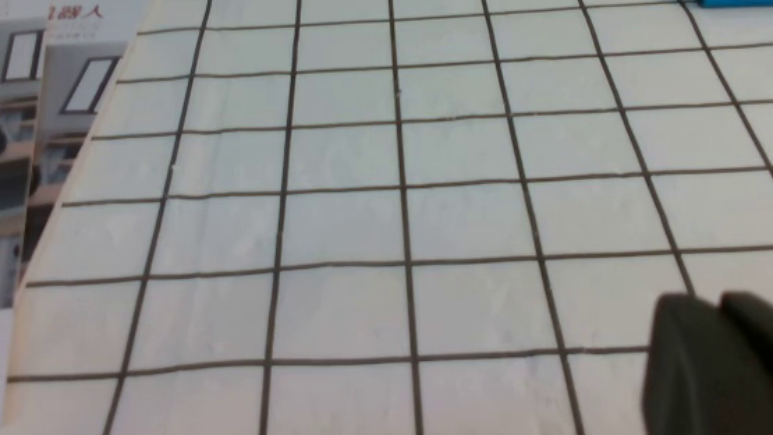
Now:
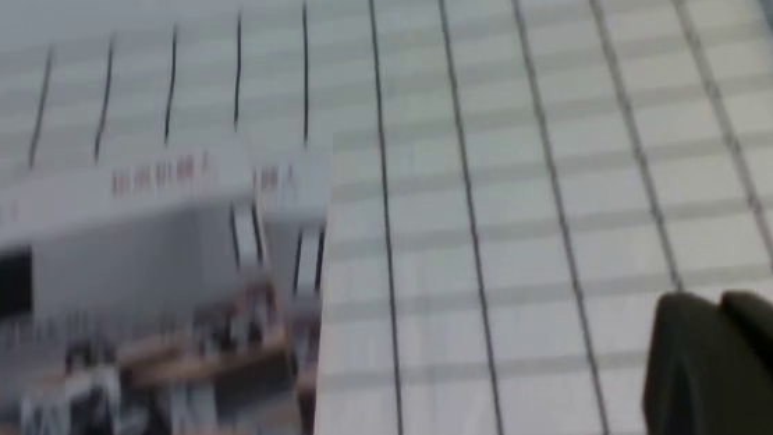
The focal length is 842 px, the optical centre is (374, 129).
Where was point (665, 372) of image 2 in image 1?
on the gripper
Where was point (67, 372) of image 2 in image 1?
out of view
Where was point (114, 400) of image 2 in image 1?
out of view
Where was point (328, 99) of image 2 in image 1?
out of view
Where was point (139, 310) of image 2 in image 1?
out of view
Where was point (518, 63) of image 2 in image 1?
out of view
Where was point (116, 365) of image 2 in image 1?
out of view
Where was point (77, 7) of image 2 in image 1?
out of view
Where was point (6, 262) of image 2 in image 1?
out of view
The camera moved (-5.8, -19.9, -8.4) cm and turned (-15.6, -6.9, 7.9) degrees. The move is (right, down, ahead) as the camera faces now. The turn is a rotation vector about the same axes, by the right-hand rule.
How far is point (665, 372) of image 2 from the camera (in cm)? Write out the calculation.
In image 1: it moves with the camera, so can't triangulate
Estimated depth ≈ 11.0 cm
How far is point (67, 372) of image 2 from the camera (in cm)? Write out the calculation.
In image 1: out of view, so can't triangulate
Estimated depth ≈ 46.8 cm
